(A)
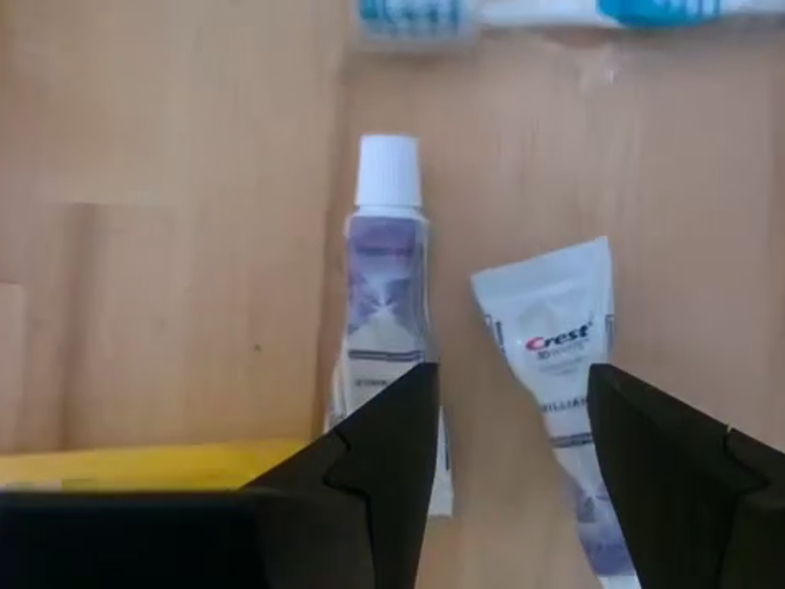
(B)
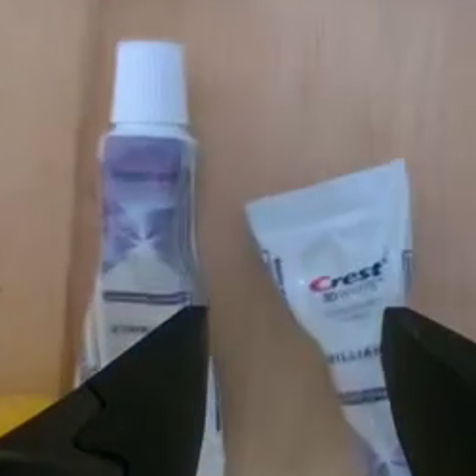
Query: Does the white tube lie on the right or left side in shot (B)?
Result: right
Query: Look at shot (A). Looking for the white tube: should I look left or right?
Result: right
